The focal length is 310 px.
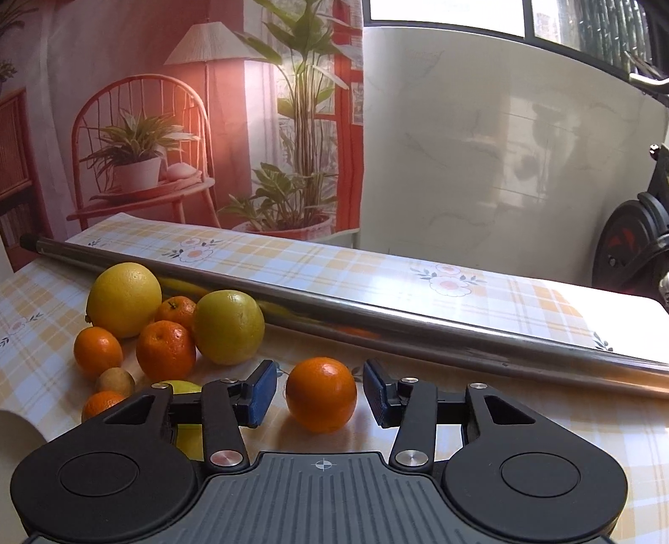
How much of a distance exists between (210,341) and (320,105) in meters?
0.90

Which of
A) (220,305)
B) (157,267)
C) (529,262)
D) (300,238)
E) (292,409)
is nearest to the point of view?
(292,409)

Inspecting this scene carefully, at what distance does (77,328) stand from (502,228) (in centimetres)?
132.4

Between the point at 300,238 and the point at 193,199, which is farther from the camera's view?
the point at 300,238

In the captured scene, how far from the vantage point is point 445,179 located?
113.7cm

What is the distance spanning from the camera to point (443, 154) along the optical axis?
1095mm

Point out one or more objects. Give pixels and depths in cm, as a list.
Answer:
- bench (390, 286): 27.4 cm
- apple (229, 327): 16.9 cm
- orange mandarin (320, 394): 13.4 cm
- metal pole (376, 317): 19.0 cm
- grapefruit (123, 299): 18.0 cm

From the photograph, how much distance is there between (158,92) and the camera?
2.121 ft

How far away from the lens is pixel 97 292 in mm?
176

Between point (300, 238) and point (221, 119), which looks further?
point (300, 238)

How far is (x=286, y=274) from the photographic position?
289mm

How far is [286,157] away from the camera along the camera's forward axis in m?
0.91

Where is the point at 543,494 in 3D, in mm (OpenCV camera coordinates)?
(40, 40, 37)

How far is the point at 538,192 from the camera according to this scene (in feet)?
3.36

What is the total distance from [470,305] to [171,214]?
832mm

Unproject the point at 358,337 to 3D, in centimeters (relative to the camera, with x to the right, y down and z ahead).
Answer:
(1.5, 4.0, 19.2)

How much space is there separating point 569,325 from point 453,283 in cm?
11.9

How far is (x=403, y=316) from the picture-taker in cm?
18.6
